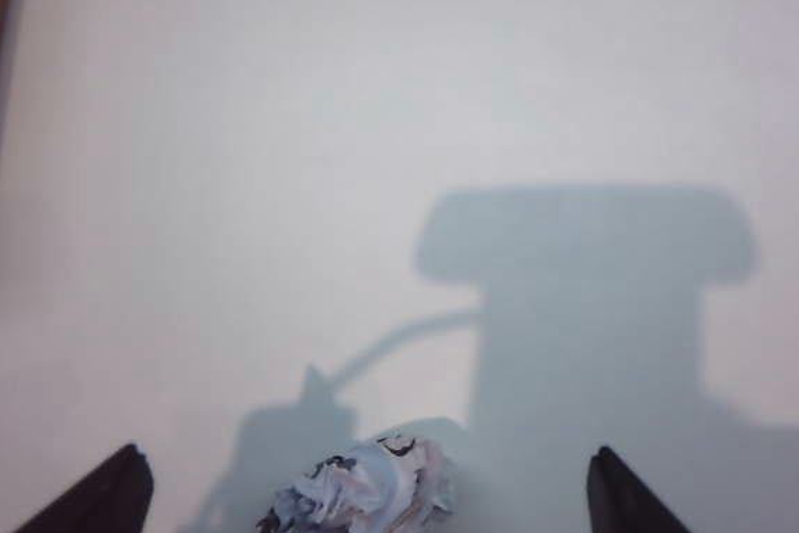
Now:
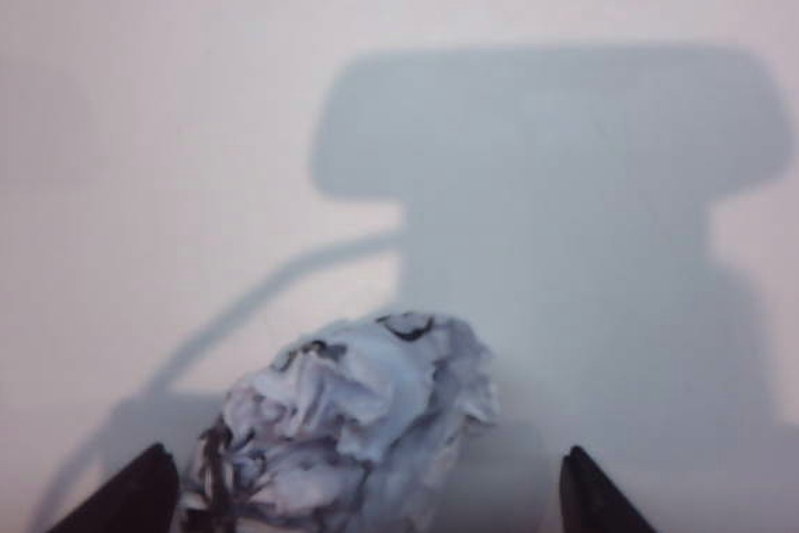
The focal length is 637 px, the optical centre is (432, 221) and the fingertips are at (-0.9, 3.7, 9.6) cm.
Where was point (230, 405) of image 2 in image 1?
[278, 502]
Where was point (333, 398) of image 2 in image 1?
[346, 496]
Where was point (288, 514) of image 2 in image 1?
out of view
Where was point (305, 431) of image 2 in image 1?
[328, 519]
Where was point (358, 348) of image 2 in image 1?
[364, 460]
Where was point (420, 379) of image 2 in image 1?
[407, 482]
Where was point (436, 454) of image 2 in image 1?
out of view
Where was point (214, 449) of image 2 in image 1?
[267, 531]
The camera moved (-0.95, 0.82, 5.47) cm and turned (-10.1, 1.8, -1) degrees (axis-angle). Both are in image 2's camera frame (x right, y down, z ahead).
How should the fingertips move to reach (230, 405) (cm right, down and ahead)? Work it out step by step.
In image 1: (278, 502)
Lens distortion: small
Without the rotation = (278, 502) rotated by (10.1, -1.8, 1) degrees = (263, 375)
Shift in x = 263 - 230 = 33 px
Pixels from centre = 263 - 432 = -169 px
Depth = (focal length * move right - pixels from centre * move ahead) / shift = (637 * (-0.95) - (-169) * 5.47) / 33 = (-605.15 - (-924.43)) / 33 = 319.28 / 33 = 9.7 cm
Right of the camera = (x - centre x) * depth / focal length = (230 - 432) * 9.7 / 637 = -3.1 cm
Down from the camera = (y - centre y) * depth / focal length = (405 - 221) * 9.7 / 637 = 2.8 cm
Offset = (right, down, depth) - fingertips = (-3.1, 2.8, 9.7) - (-0.9, 3.7, 9.6) = (-2.2, -0.9, 0.1) cm
Between the fingers? maybe
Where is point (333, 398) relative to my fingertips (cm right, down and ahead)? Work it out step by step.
In image 1: (346, 496)
Lens distortion: small, but the point shifts too little to triangulate reliably
Depth: about 9.6 cm
Right of the camera = (x - centre x) * depth / focal length = (333 - 432) * 9.6 / 637 = -1.5 cm
Down from the camera = (y - centre y) * depth / focal length = (398 - 221) * 9.6 / 637 = 2.7 cm
Offset = (right, down, depth) - fingertips = (-1.5, 2.7, 9.6) - (-0.9, 3.7, 9.6) = (-0.6, -1.0, 0.0) cm
Between the fingers? maybe
